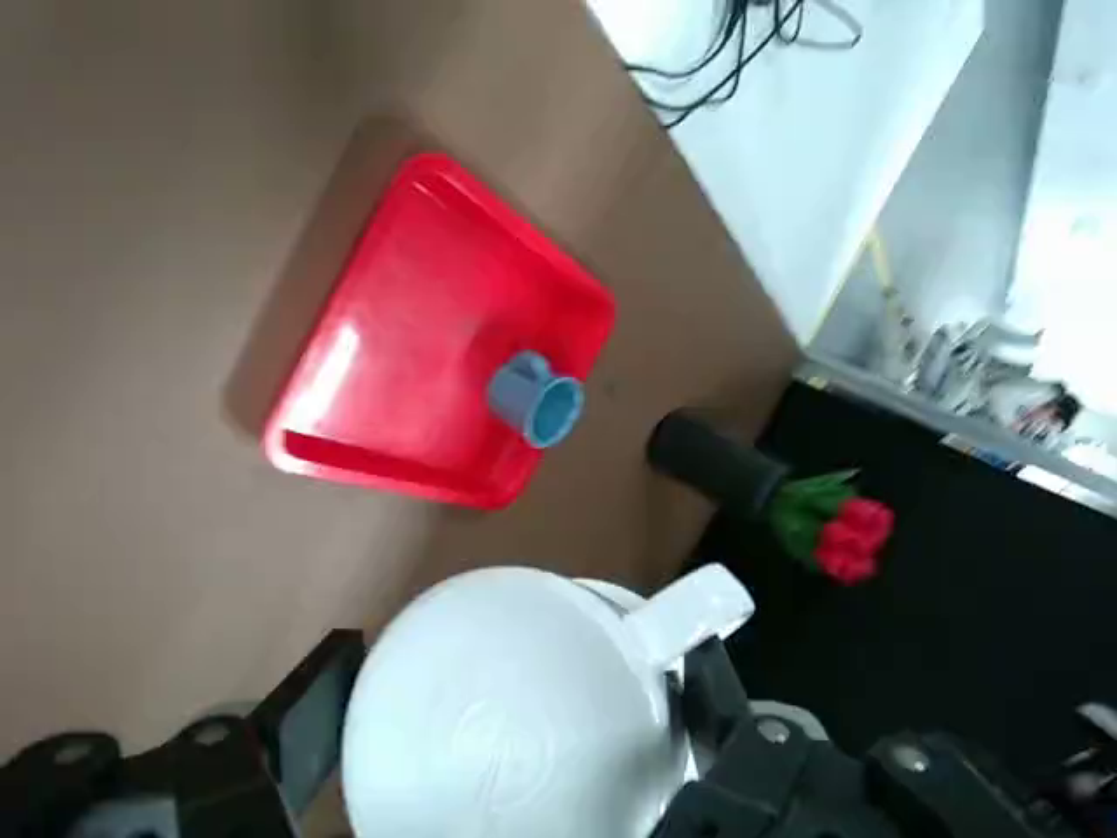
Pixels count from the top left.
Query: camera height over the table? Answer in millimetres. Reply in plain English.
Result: The camera is 440 millimeters above the table.
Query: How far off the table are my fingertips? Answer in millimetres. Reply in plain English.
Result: The tool tip's height over the table is 372 millimeters.
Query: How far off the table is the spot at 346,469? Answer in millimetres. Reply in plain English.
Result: Measured up from the table, the spot at 346,469 is at 29 millimeters.
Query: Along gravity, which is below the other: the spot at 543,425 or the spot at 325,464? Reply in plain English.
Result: The one that's lower is the spot at 325,464.
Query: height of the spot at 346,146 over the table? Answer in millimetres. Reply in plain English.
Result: Measured up from the table, the spot at 346,146 is at 0 millimeters.
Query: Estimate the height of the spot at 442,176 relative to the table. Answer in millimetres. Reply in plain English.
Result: Relative to the table, the height of the spot at 442,176 is 26 millimeters.
